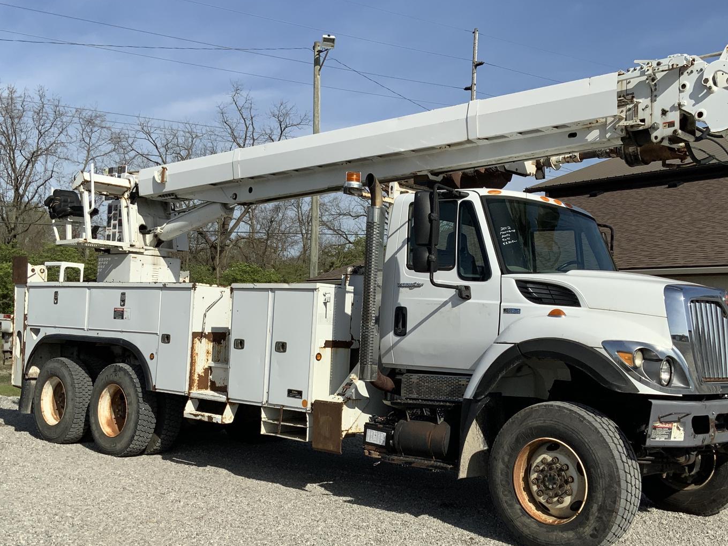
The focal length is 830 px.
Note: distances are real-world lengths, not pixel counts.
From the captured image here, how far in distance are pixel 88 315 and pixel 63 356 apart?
1.18 metres

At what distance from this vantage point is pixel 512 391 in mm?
6976

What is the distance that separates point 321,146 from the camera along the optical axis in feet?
28.9

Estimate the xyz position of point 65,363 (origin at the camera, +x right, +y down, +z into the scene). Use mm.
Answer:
(-3774, 1149, 10688)

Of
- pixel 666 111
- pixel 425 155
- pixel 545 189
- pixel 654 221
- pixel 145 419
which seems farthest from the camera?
pixel 545 189

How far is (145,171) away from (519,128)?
5.53 meters

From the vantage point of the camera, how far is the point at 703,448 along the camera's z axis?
6.36 m

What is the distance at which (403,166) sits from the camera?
325 inches

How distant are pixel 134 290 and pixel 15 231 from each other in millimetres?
40215

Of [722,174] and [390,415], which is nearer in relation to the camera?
[390,415]

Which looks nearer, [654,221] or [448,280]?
[448,280]

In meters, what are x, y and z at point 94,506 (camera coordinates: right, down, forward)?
(-2.34, 2.03, 7.30)

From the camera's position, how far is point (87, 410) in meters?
10.5

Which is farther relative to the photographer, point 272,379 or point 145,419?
point 145,419

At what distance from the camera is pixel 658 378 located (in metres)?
5.82

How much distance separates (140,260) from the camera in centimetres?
1090

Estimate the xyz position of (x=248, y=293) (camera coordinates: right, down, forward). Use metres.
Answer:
(-1.18, 0.21, 8.56)

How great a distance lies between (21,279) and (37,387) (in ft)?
5.49

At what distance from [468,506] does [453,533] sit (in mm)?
1054

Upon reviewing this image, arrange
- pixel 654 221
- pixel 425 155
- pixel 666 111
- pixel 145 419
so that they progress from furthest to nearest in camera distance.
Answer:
pixel 654 221 → pixel 145 419 → pixel 425 155 → pixel 666 111

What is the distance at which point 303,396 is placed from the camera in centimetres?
781

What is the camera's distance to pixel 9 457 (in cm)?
969

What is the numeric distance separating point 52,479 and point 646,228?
11.4m
